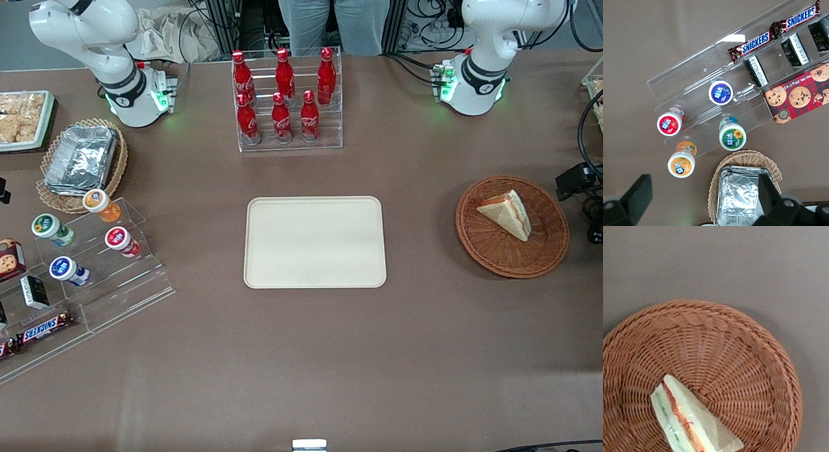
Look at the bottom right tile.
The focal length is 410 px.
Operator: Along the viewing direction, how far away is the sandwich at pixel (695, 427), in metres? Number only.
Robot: 0.513
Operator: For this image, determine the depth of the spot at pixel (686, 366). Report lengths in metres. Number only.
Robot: 0.582
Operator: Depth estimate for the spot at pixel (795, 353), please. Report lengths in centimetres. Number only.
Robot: 58.0
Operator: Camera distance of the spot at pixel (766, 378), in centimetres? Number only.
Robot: 57.5
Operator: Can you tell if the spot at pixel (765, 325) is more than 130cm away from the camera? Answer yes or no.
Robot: no
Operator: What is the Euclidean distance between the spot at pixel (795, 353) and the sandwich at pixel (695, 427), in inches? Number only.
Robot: 7.0
